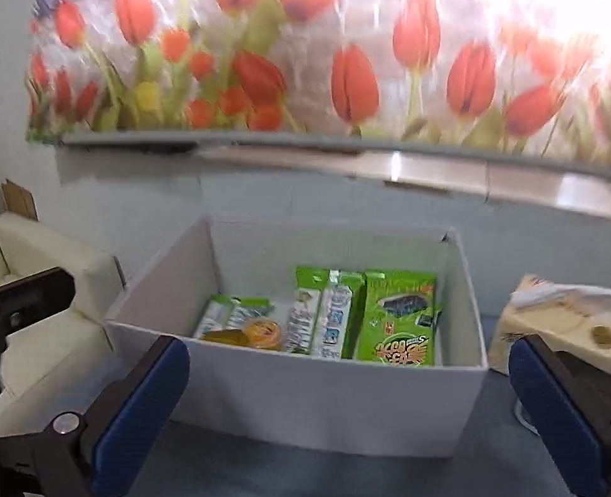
Input: Now find how far the box near (327, 398) is from the spot at pixel (575, 425).
Output: 21.0cm
Input: Now find how far the spot at pixel (399, 492) is from the spot at pixel (300, 315).
Output: 20.8cm
Input: Now find how far the spot at pixel (310, 375) is from the spot at pixel (81, 340).
Output: 76.4cm
